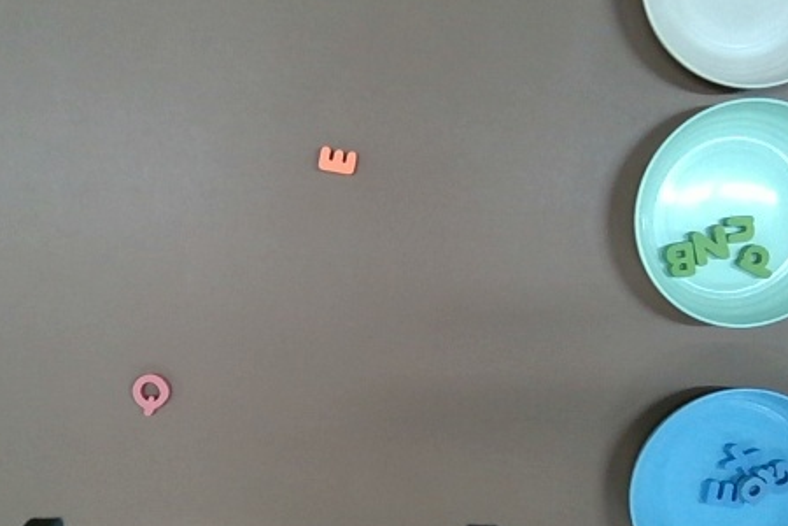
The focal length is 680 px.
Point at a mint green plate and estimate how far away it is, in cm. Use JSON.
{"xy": [764, 160], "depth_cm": 59.9}
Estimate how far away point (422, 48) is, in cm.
59.3
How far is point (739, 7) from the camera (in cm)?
58.7
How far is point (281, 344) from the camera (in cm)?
62.3
